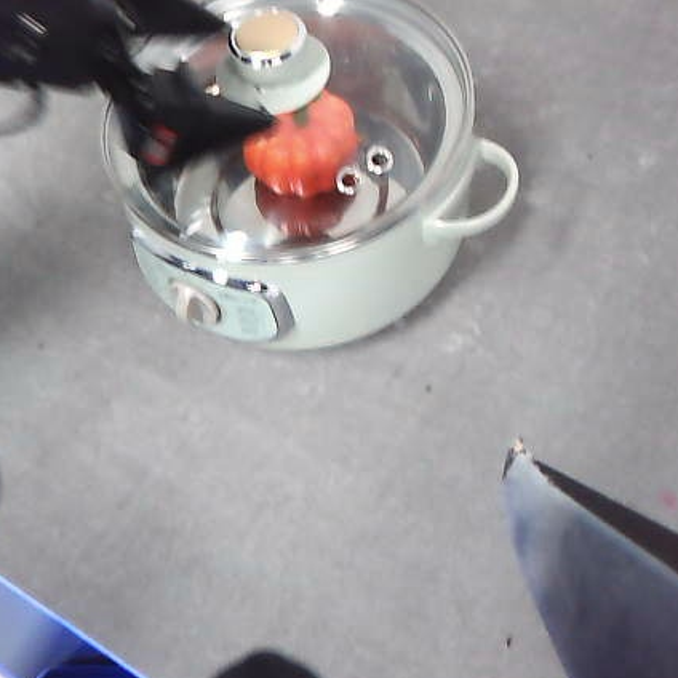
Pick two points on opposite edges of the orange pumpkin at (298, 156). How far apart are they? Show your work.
Physical size: about 7.7 cm
Opposite edges: (257, 179), (354, 126)
Size in the image = sqrt((354 - 257)^2 + (179 - 126)^2) = 111 px
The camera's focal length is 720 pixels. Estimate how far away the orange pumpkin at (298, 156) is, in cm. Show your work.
Depth = focal length * physical size / size in the image = 720 * 7.7 / 111 = 49.9 cm
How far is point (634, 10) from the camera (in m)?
0.641
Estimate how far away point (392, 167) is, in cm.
54.2
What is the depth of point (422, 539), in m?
0.460
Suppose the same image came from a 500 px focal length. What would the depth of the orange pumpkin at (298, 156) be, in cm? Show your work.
Depth = focal length * physical size / size in the image = 500 * 7.7 / 111 = 34.7 cm
